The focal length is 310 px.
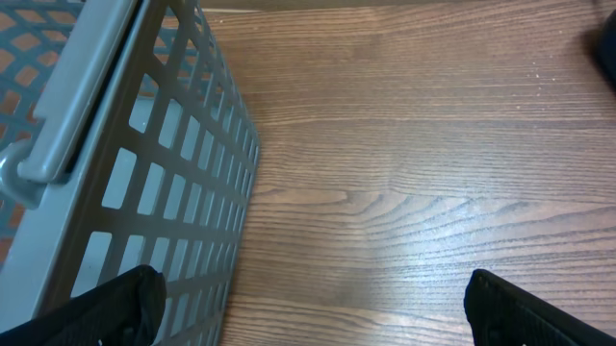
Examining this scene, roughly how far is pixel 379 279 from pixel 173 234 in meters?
0.222

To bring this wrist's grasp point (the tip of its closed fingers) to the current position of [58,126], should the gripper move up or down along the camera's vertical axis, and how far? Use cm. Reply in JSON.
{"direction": "up", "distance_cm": 4.8}

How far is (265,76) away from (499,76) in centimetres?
28.3

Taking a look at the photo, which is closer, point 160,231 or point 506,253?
point 160,231

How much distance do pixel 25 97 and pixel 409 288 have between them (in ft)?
1.449

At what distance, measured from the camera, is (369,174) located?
1.165ft

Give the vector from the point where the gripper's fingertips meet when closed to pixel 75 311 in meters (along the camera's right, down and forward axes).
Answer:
(-0.048, -0.005, -0.030)

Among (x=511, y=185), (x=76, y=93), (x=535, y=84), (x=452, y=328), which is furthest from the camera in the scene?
(x=535, y=84)

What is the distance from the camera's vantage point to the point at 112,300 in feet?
0.244

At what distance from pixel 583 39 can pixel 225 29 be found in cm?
44.4

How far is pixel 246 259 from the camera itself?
35.2 centimetres

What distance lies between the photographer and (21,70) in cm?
31.7

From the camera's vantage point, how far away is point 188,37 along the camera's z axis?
16.9 cm

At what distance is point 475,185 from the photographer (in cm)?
33.4

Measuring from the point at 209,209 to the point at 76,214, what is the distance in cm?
13.6

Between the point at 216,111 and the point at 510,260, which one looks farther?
the point at 510,260

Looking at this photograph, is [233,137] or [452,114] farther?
[452,114]

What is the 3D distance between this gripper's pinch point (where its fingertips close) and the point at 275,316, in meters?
0.266

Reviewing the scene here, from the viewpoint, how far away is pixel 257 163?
354mm

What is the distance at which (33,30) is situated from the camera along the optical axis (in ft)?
0.946

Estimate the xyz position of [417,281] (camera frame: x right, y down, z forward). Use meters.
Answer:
(0.111, 0.110, 0.319)

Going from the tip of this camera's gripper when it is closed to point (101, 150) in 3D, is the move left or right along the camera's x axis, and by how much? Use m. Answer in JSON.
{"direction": "left", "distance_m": 0.069}

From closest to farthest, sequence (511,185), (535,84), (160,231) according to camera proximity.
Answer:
(160,231) → (511,185) → (535,84)

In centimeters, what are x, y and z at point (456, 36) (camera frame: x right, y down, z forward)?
(18.2, -17.0, 38.2)

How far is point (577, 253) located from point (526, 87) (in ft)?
0.600

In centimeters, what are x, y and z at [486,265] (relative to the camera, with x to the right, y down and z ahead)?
(17.9, 9.3, 31.3)

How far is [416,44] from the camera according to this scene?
388mm
